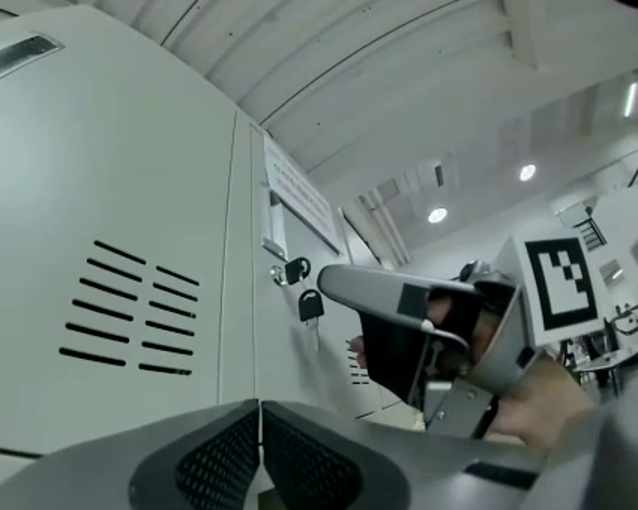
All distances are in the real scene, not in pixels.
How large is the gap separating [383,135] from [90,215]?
168.2cm

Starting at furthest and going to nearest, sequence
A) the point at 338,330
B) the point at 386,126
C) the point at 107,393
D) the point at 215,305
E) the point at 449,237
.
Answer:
the point at 449,237 > the point at 386,126 > the point at 338,330 > the point at 215,305 > the point at 107,393

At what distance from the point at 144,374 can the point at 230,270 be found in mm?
97

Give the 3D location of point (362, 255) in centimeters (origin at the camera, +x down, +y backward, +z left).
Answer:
(0.1, -61.6, -11.5)

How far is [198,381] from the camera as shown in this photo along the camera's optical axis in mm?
100

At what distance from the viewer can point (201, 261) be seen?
0.460ft

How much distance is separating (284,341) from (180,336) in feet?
0.32

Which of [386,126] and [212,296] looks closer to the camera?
[212,296]

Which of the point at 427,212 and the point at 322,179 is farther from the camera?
the point at 427,212

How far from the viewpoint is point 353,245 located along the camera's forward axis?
22.25 inches

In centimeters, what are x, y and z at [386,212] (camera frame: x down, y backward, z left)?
(-98.7, -536.3, -155.9)

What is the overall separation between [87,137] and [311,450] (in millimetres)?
211

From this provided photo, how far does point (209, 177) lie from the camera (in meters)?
0.19

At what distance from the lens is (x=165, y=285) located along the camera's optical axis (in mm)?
108

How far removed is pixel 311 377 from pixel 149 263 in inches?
6.74

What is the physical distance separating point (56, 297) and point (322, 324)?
242 mm

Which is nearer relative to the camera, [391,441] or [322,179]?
[391,441]

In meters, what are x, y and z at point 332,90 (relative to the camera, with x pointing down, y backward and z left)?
(-0.994, -1.280, -0.125)

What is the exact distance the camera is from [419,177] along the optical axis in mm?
4849

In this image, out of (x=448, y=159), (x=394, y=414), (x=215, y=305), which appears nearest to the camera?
(x=215, y=305)

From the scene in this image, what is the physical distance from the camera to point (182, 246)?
0.428 feet

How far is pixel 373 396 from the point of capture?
0.32 metres

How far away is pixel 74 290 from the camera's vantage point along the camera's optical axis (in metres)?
0.06
